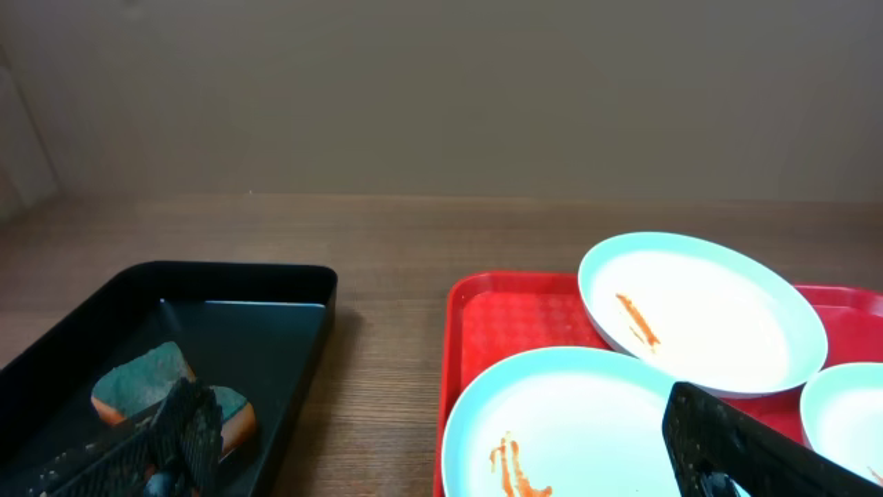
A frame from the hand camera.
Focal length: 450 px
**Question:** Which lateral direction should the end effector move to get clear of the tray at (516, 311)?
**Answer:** Left.

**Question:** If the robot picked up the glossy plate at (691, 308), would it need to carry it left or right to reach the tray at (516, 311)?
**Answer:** Left.

